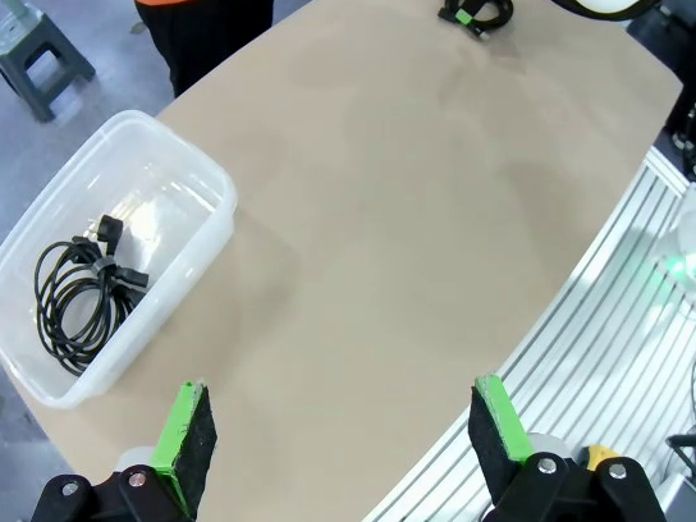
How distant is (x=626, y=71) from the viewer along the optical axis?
0.71m

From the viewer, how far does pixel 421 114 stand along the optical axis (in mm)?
651

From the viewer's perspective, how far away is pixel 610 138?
658mm

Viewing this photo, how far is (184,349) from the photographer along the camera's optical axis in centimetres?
54.1

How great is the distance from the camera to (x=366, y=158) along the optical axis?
24.68 inches

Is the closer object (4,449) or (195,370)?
(195,370)

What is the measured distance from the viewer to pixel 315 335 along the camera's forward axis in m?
0.55

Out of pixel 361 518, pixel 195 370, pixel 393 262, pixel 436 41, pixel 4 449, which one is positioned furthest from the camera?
pixel 4 449

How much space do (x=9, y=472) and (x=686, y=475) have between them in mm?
2002

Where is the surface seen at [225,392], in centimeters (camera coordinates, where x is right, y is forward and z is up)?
(-14.6, 52.8, -15.7)

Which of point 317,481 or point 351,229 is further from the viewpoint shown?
point 351,229

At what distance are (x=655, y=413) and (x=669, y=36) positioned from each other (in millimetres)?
2353

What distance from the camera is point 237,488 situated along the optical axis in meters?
0.49

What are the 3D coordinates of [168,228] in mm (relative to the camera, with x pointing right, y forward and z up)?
(-236, 579, 44)

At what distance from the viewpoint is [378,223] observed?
0.60m

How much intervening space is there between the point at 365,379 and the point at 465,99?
17.18 inches

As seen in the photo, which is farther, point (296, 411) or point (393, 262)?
point (393, 262)

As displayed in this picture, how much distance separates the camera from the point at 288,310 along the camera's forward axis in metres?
0.56

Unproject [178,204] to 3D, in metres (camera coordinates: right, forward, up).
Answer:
(-0.226, 0.589, 0.077)

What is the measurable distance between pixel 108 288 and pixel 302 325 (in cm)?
24.2

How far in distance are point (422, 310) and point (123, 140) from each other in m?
0.43

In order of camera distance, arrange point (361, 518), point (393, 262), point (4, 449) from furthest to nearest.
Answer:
point (4, 449), point (393, 262), point (361, 518)

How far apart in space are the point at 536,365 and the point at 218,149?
0.59 meters
